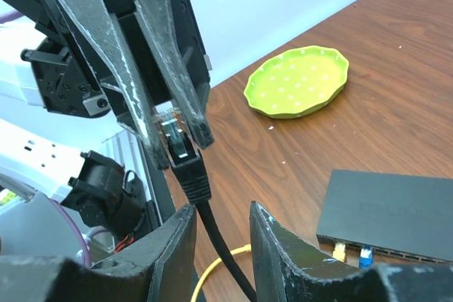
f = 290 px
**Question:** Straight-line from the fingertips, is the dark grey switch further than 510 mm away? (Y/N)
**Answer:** N

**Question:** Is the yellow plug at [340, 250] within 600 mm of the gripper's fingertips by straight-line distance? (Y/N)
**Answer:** Y

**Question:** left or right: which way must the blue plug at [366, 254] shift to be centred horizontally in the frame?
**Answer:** left

